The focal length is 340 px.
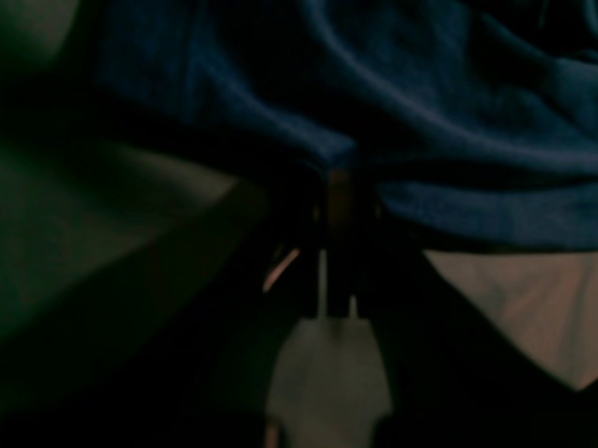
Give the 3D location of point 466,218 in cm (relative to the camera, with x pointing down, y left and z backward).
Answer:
(-0.3, -7.8, -15.0)

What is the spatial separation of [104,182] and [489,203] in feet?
0.514

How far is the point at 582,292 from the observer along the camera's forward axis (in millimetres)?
188

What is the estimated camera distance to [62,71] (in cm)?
9.7

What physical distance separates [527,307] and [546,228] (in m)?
0.045

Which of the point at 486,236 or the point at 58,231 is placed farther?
the point at 486,236

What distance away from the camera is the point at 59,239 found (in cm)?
9.9

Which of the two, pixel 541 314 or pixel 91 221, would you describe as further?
pixel 541 314

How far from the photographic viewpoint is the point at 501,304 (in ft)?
0.532

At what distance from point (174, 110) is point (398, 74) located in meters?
0.090

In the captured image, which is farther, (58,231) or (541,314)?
(541,314)

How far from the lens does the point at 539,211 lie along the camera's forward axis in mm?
168

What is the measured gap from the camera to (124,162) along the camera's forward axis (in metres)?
0.102

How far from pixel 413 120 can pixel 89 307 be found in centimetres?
12.4

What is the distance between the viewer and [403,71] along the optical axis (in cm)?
13.9

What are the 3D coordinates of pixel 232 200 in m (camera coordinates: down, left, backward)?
(-0.008, 0.021, -0.112)

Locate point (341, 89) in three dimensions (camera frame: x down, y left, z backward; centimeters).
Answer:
(-4.7, -1.5, -11.9)

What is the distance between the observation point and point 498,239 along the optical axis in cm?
15.7

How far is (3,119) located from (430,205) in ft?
0.468

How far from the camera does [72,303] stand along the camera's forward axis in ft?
0.327

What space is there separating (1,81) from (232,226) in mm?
67
